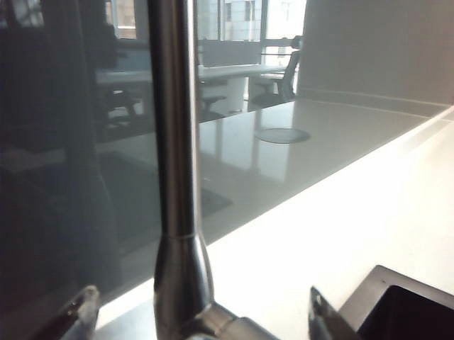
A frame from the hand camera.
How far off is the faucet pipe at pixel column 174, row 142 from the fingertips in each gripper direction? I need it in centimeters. left: 2.3 cm; up: 0.9 cm; forward: 9.4 cm
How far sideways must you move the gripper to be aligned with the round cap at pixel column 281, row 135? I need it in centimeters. right: 6.8 cm
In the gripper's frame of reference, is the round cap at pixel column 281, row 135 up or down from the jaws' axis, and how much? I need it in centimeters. down: 7.8 cm
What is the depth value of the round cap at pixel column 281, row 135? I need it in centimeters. 40.4 cm
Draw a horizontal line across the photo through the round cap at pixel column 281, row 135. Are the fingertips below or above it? below
